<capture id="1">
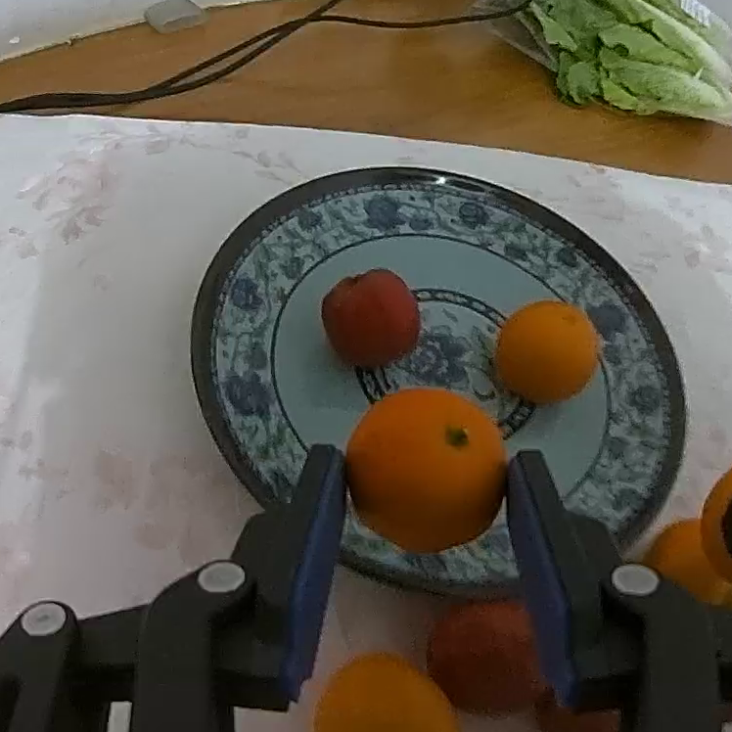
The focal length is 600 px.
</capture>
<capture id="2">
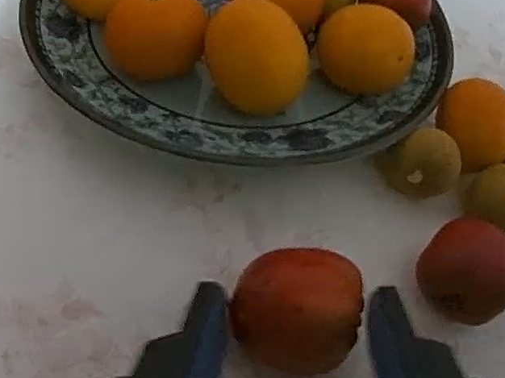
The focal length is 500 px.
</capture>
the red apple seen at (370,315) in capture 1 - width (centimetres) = 3.1
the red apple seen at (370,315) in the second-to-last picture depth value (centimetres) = 18.5
